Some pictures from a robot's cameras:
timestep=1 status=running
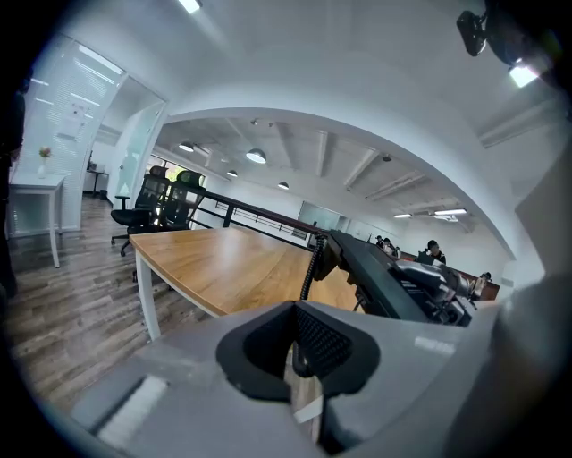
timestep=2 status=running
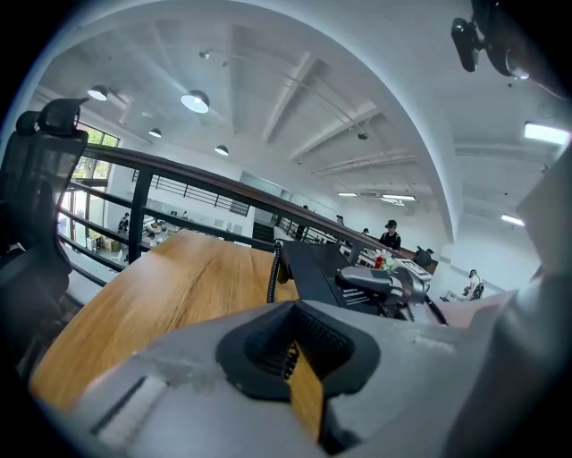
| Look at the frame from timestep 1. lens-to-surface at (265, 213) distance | 1.4 metres |
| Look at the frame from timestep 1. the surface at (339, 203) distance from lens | 6.3 metres |
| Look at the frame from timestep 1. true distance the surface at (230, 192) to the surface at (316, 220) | 5.0 metres |
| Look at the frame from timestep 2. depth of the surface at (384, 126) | 2.2 metres |
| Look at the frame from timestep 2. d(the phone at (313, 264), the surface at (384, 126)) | 3.8 metres |
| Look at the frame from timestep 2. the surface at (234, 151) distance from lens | 4.9 metres |
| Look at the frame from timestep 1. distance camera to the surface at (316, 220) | 6.9 metres |
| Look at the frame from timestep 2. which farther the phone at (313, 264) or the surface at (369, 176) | the surface at (369, 176) |
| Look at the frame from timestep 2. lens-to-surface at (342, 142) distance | 3.5 metres |
